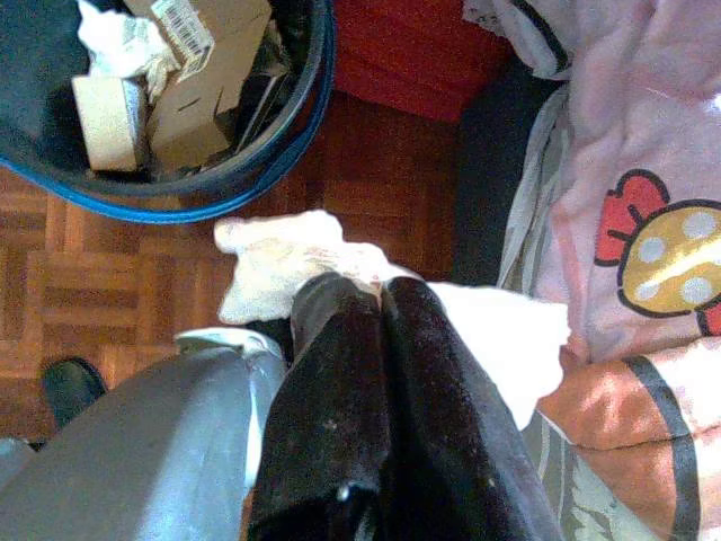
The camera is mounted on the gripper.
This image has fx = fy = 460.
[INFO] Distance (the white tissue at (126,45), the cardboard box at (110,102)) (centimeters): 7.7
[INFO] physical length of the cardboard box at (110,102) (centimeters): 9.2
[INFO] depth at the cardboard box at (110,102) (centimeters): 44.8
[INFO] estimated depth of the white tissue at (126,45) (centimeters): 47.8
